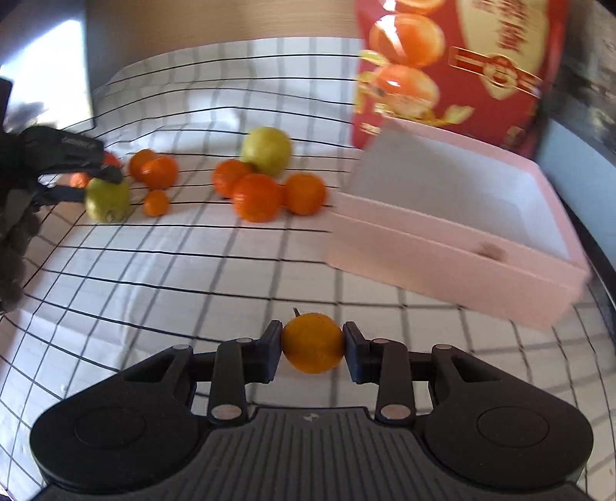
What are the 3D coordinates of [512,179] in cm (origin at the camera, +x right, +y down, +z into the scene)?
(24.7, -9.6, 27.7)

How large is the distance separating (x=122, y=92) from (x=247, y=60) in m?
0.224

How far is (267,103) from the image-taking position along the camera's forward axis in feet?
1.181

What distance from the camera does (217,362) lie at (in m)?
0.077

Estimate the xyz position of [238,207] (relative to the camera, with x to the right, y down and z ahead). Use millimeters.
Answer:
(-64, -46, 248)

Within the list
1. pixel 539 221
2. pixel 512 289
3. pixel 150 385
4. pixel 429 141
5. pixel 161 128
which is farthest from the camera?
pixel 161 128

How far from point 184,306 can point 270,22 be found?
15.76 inches

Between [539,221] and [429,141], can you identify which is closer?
[539,221]

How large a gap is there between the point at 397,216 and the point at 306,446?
15.0 centimetres

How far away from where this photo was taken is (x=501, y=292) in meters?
0.170

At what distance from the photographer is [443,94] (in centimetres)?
26.7

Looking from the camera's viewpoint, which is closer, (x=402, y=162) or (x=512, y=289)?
(x=512, y=289)

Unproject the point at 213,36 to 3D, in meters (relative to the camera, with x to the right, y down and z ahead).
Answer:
(-0.150, -0.344, 0.329)

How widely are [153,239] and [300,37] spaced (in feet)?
1.110

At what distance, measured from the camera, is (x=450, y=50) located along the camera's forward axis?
0.751 feet

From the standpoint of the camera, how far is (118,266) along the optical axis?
22.8cm

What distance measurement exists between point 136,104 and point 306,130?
0.955ft

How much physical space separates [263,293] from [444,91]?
11.52 inches

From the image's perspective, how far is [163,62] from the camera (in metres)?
0.352

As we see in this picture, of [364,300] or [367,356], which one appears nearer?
[367,356]

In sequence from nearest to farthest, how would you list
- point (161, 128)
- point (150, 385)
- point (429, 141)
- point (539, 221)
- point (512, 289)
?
point (150, 385) → point (512, 289) → point (539, 221) → point (429, 141) → point (161, 128)

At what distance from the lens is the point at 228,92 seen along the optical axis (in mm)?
352

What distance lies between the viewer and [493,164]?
0.279 metres
